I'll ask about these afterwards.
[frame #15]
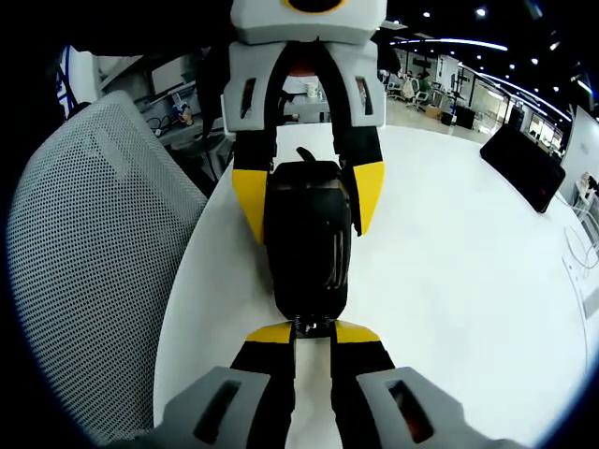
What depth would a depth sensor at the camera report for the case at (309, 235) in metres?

~0.091 m

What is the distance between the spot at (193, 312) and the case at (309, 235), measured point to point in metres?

~0.120 m

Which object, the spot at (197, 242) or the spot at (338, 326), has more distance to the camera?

the spot at (197, 242)

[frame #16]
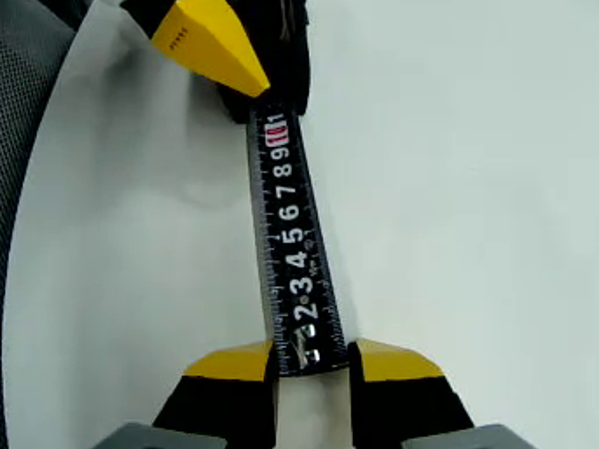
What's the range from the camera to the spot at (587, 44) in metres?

~0.183 m

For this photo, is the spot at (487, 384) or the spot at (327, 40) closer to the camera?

the spot at (487, 384)

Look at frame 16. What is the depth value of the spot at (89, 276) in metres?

~0.152 m

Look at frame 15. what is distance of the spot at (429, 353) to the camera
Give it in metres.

~0.099 m

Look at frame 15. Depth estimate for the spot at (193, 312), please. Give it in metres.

~0.131 m

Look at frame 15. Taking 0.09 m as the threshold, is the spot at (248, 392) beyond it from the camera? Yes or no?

no

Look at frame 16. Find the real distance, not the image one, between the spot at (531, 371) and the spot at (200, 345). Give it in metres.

~0.130 m

